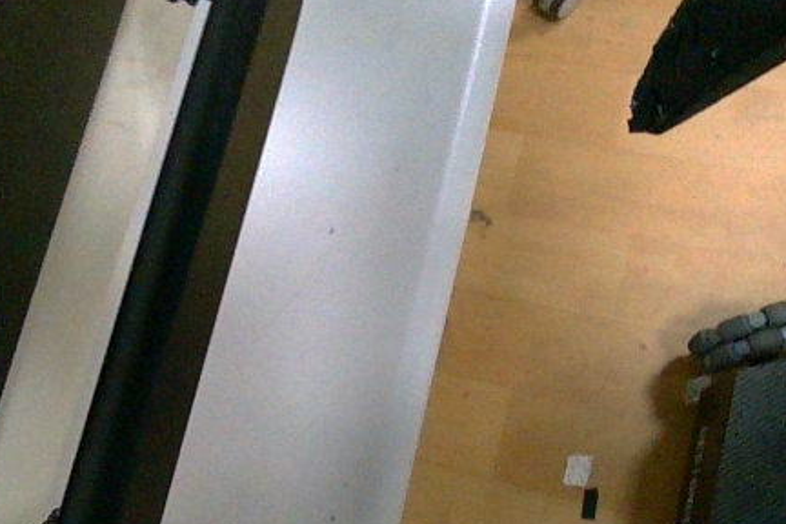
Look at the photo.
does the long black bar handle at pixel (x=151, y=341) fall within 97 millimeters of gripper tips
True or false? true
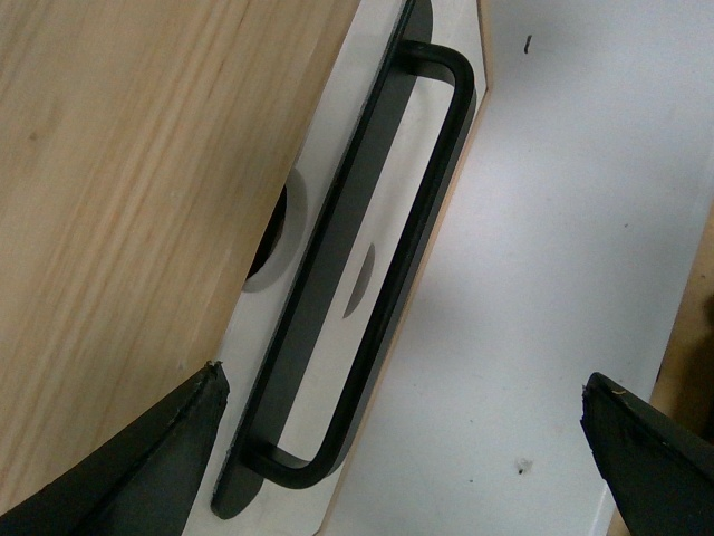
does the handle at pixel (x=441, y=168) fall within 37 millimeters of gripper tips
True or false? false
